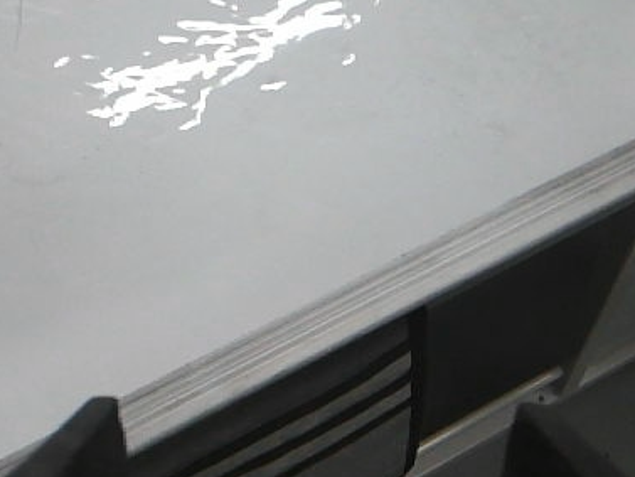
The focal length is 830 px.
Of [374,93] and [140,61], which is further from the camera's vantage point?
[374,93]

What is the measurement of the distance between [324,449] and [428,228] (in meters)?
0.229

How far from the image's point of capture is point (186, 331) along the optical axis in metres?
0.285

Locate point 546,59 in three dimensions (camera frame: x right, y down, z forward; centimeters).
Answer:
(8.4, -6.6, 30.5)

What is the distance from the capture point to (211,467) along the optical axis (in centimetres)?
43.4

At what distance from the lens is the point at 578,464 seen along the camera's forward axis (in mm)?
94

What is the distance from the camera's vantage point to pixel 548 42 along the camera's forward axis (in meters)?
0.304

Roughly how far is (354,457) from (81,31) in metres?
0.362

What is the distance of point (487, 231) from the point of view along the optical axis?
0.313 meters

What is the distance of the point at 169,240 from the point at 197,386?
0.172ft

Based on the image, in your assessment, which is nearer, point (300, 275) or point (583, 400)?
point (300, 275)

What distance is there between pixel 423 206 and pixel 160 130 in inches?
3.91

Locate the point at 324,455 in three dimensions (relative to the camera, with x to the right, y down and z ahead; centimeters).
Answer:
(0.4, 13.0, 50.3)

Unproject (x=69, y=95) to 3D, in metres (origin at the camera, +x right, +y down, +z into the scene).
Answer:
(-0.076, -0.044, 0.254)

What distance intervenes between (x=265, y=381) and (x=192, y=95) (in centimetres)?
10.2

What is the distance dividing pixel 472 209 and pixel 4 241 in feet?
0.537

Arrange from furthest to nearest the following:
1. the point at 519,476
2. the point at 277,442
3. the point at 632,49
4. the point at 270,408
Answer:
1. the point at 277,442
2. the point at 270,408
3. the point at 632,49
4. the point at 519,476

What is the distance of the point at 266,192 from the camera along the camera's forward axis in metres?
0.283

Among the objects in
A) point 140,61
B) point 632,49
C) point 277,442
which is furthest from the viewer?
point 277,442

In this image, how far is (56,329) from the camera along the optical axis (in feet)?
0.882

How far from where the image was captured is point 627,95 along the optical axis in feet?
1.049

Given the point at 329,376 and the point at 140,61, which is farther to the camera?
the point at 329,376

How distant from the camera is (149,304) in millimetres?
278
